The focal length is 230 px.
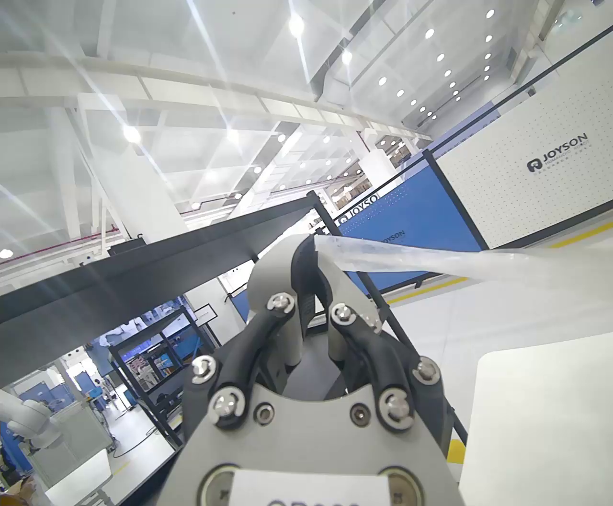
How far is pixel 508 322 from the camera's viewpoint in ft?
4.149

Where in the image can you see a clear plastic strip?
(430, 262)

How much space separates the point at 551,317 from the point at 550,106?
1.470m

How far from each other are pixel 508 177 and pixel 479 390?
79.07 inches

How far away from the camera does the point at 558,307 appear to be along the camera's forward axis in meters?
1.117

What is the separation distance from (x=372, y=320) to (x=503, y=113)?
236.9 cm

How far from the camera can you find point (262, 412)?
62 mm

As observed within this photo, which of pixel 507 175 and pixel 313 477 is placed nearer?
pixel 313 477

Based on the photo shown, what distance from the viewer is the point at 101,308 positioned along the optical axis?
31.5 cm

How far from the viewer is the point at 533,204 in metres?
1.682

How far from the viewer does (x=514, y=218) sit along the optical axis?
1.794 m

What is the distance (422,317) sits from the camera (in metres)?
1.896

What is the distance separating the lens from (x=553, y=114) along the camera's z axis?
142.4cm

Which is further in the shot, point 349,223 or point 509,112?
point 349,223

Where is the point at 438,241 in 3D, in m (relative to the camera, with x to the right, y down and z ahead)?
(1.211, -0.116, 2.189)

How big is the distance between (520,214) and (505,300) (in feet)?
2.601

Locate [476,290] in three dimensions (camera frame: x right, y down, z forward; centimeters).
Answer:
(130.8, 29.6, 179.9)
